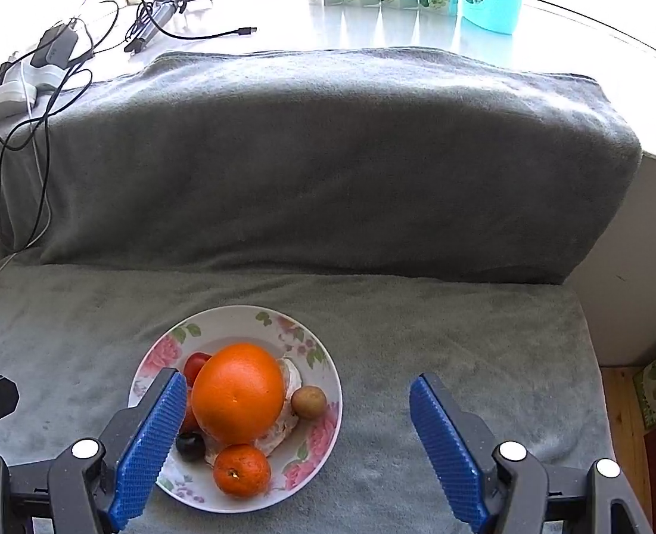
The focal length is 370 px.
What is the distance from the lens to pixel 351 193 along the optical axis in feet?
1.035

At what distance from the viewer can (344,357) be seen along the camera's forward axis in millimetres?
320

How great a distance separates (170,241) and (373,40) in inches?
13.03

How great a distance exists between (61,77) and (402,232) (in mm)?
453

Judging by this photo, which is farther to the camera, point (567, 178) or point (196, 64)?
point (196, 64)

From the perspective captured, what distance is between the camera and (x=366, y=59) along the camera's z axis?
28.1 centimetres

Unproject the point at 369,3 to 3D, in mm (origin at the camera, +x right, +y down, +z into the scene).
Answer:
(79, -432, 488)

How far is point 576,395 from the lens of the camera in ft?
0.908

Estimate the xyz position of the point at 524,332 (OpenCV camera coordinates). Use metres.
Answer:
(0.197, 0.063, 0.325)

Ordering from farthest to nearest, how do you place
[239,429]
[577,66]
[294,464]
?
1. [577,66]
2. [294,464]
3. [239,429]

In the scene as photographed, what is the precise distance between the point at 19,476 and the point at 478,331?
0.354m

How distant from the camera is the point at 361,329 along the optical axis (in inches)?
13.30

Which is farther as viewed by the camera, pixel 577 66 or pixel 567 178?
pixel 577 66

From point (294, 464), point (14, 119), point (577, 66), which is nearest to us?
point (294, 464)

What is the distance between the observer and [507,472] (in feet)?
0.212

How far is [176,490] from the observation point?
0.221 metres

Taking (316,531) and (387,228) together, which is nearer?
(316,531)

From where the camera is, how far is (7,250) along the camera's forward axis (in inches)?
17.10

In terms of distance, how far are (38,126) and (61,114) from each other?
1.33 inches

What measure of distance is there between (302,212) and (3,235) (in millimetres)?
483

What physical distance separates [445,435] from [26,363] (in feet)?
1.465

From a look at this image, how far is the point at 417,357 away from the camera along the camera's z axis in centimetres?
31.8

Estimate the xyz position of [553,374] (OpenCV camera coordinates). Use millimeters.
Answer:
(221, 100, 296)
